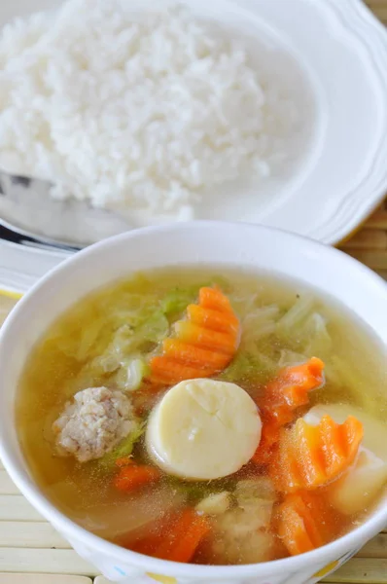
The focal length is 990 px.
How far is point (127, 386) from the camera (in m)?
0.32
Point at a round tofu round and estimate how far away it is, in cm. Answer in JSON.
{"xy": [203, 429], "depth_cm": 28.9}
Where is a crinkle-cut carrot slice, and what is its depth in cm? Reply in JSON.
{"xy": [285, 402], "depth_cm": 31.3}
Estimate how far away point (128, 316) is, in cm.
34.0
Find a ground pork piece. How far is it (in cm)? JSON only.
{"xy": [93, 423], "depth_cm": 29.6}
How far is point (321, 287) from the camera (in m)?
0.33
